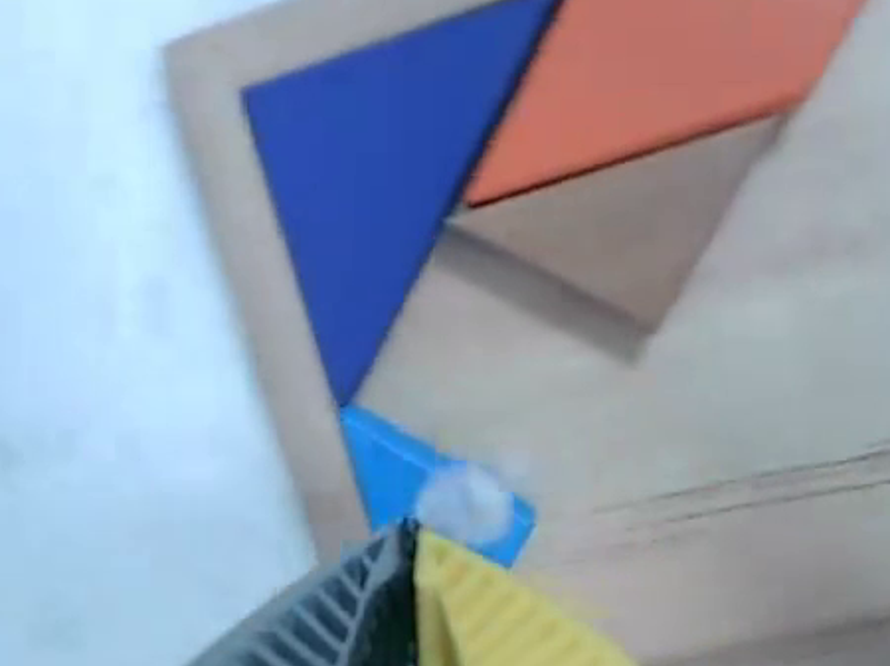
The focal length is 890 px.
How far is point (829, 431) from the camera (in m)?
0.13
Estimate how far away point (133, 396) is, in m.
0.15
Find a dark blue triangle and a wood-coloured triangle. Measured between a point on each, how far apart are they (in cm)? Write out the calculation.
Dark blue triangle: pixel (366, 178), depth ≈ 12.9 cm
Wood-coloured triangle: pixel (618, 249), depth ≈ 13.0 cm
Gap in the image plane ≈ 3.8 cm
Depth gap = 13.0 - 12.9 = 0.1 cm
Straight-line distance = √(gap in the image plane² + depth gap²) = √(3.8² + 0.1²) = 3.8 cm
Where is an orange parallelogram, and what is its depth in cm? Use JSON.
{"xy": [685, 44], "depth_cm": 12.1}
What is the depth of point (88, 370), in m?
0.15
